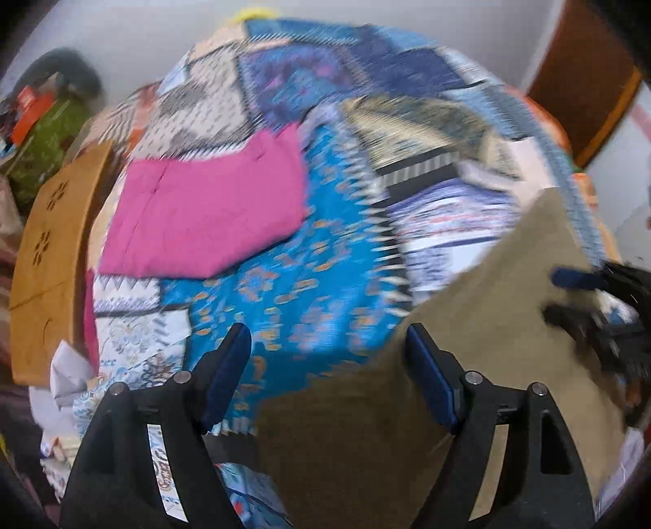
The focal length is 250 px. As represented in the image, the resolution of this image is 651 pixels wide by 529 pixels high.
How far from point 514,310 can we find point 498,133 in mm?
296

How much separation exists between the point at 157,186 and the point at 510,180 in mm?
437

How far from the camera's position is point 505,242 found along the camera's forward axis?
156mm

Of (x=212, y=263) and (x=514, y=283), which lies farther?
(x=212, y=263)

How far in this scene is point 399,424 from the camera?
0.299ft

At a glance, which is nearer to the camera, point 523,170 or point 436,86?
point 523,170

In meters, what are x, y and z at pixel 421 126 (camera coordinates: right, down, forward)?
(0.091, -0.132, 0.205)

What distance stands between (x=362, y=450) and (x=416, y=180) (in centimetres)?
18.8

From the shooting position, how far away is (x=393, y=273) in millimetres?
153

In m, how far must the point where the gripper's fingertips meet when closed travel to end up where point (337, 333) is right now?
0.016

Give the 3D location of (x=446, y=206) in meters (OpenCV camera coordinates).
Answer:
(0.087, -0.041, 0.165)

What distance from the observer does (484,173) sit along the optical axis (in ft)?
0.673

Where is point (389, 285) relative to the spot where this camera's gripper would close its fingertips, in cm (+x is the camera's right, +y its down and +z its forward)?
(3.8, -2.1, 1.9)

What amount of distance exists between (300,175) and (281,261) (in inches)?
3.30

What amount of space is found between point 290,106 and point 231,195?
0.164 metres

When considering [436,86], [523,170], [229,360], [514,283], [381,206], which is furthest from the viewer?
[436,86]

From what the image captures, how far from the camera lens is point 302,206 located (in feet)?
0.656

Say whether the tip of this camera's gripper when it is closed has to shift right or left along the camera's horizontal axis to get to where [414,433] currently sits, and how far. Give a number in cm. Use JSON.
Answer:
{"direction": "right", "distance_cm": 3.8}

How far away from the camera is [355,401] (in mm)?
105

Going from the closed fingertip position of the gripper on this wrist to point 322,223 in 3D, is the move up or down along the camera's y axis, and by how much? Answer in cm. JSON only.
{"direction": "up", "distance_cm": 6.5}

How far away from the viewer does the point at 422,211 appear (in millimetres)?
171

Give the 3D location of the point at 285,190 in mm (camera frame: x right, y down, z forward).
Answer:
(-38, -64, 213)

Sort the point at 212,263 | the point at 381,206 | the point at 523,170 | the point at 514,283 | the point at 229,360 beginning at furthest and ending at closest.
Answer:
1. the point at 523,170
2. the point at 212,263
3. the point at 381,206
4. the point at 514,283
5. the point at 229,360

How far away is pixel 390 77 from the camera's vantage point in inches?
13.63

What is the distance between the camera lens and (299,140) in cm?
24.7

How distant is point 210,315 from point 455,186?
0.239 m

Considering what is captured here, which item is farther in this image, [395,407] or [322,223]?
[322,223]
